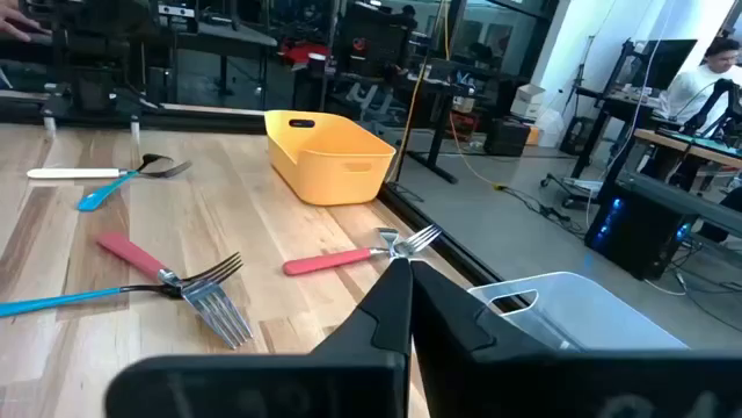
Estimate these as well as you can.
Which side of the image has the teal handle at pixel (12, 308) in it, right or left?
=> left
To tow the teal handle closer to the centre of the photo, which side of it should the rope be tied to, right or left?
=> right
